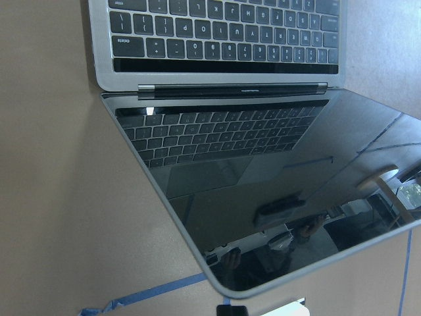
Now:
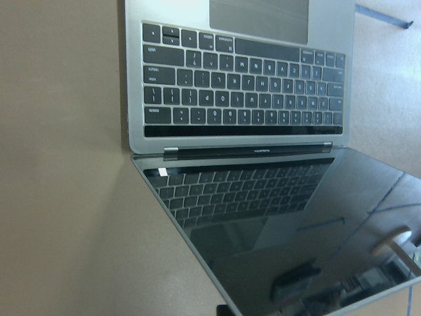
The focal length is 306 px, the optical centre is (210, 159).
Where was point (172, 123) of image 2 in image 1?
[145, 56]
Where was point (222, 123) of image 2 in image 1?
[203, 58]
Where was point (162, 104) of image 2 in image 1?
[132, 33]
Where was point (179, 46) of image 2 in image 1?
out of view
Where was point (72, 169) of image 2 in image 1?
[32, 109]
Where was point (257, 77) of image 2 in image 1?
[242, 5]
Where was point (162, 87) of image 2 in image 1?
[132, 13]
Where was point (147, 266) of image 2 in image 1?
[129, 218]
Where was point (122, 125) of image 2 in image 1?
[87, 58]
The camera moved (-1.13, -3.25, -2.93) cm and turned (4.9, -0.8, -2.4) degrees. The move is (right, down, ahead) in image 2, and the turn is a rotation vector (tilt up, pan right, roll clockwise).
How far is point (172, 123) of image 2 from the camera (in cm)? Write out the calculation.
Same point in image 1: (145, 56)
Lens distortion: small
Corrected for the turn = (145, 56) rotated by (-4.9, 0.8, 2.4) degrees = (155, 82)
Parallax in y = 82 - 123 = -41 px
Pixels from centre = 82 - 159 = -77 px
Depth = (focal length × move down - pixels from centre × move ahead) / parallax = (306 × (-3.25) - (-77) × (-2.93)) / (-41) = (-994.5 - 225.61) / (-41) = -1220.11 / (-41) = 29.8 cm
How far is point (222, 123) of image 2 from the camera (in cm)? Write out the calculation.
Same point in image 1: (203, 58)
Lens distortion: small
Corrected for the turn = (203, 58) rotated by (-4.9, 0.8, 2.4) degrees = (211, 86)
Parallax in y = 86 - 123 = -37 px
Pixels from centre = 86 - 159 = -73 px
Depth = (focal length × move down - pixels from centre × move ahead) / parallax = (306 × (-3.25) - (-73) × (-2.93)) / (-37) = (-994.5 - 213.89) / (-37) = -1208.39 / (-37) = 32.7 cm
